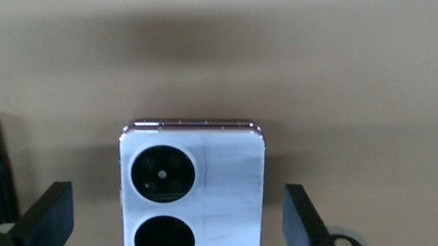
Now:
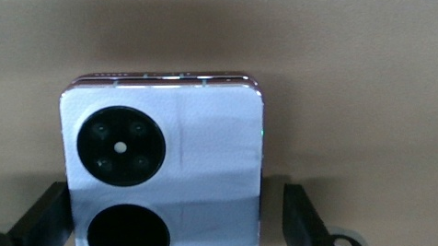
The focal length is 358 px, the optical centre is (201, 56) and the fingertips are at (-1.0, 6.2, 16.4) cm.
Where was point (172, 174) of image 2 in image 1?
[198, 194]
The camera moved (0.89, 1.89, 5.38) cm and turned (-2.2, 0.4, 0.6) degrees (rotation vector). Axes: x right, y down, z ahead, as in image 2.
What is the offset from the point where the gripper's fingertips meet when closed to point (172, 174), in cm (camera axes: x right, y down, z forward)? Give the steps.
Match in image 1: (198, 194)
Lens distortion: small
Corrected for the turn = (198, 194) rotated by (2.2, -0.4, -0.6) degrees = (197, 178)
Parallax in x = 197 - 172 = 25 px
Pixels from centre = 197 - 201 = -4 px
Depth = (focal length * move right - pixels from centre * move ahead) / parallax = (358 * 0.89 - (-4) * 5.38) / 25 = (318.62 - (-21.52)) / 25 = 340.14 / 25 = 13.6 cm
Right of the camera = (x - centre x) * depth / focal length = (172 - 201) * 13.6 / 358 = -1.1 cm
Down from the camera = (y - centre y) * depth / focal length = (174 - 56) * 13.6 / 358 = 4.5 cm
Offset = (right, down, depth) - fingertips = (-1.1, 4.5, 13.6) - (-1.0, 6.2, 16.4) = (-0.1, -1.7, -2.8) cm
Between the fingers? no
